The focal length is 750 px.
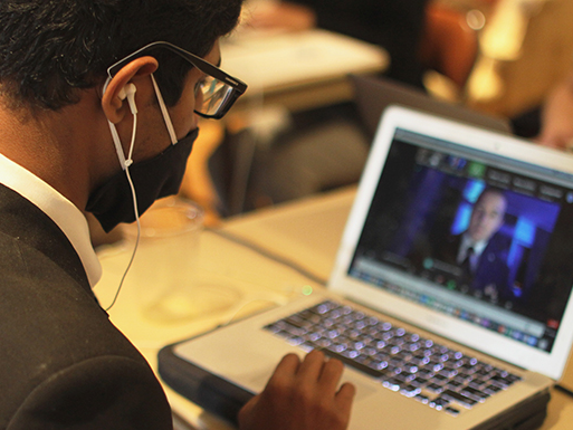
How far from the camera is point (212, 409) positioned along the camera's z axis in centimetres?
85

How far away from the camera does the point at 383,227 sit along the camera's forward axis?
3.48 ft

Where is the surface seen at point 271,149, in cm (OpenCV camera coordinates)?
(-4, -20, 229)

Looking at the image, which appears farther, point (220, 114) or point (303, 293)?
point (303, 293)

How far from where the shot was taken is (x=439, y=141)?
1025 millimetres

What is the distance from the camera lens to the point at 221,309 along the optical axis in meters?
1.11

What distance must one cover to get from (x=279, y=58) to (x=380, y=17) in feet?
1.86

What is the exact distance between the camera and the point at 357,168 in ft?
7.11

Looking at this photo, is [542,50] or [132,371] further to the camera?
[542,50]

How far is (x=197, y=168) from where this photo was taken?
2.96 metres

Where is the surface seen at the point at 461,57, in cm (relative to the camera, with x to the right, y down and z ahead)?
(54, -48, 232)

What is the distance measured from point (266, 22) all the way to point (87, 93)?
200 cm

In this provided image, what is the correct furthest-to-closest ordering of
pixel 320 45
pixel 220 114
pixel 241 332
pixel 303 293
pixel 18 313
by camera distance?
pixel 320 45 > pixel 303 293 > pixel 241 332 > pixel 220 114 > pixel 18 313

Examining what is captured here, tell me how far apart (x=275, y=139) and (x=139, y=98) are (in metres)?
1.68

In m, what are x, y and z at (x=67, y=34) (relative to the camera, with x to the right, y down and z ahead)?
(-0.18, -0.15, 0.62)

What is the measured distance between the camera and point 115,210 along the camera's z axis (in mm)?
788

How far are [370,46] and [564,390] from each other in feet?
5.89

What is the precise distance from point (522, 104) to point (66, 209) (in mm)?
3012

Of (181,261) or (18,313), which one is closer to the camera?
(18,313)

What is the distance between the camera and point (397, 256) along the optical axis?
1041 mm

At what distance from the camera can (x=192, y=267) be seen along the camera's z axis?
1.14 m

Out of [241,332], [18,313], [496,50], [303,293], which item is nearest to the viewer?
[18,313]

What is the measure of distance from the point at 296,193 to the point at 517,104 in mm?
1626
